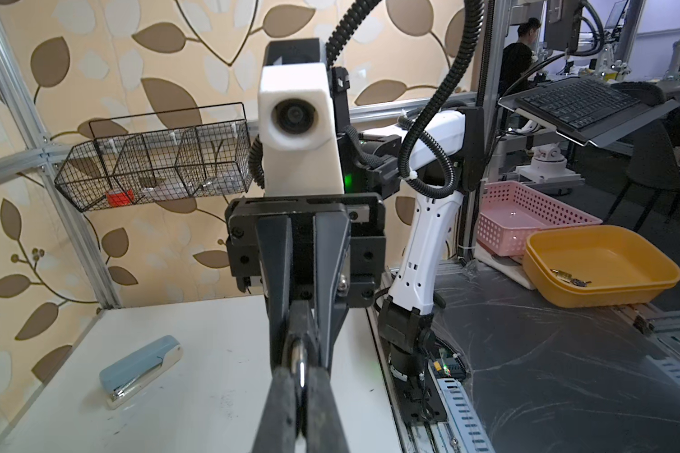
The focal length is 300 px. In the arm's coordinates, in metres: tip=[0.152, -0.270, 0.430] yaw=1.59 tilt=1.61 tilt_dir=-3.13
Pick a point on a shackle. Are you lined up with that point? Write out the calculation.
Shackle: pixel (298, 356)
Where the gripper would land if lowered straight down: below the image
Gap right in the image: about 0.000 m
Gap up in the image: about 0.009 m
Image right, in the arm's axes = (cos(yaw), sin(yaw)) = (cos(1.59), sin(1.59)) = (-0.019, 1.000)
Image up, in the arm's axes = (-sin(yaw), cos(yaw)) = (-1.000, -0.019)
Move = gap right * image right + gap up * image up = 0.000 * (-0.019, 1.000) + 0.009 * (-1.000, -0.019) = (-0.009, 0.000) m
New position = tip + move = (0.152, -0.270) + (-0.009, 0.000) = (0.143, -0.270) m
Distance to move = sqrt((-0.009)^2 + 0.000^2) = 0.009 m
Lined up (within 0.02 m)? 0.009 < 0.02, so yes
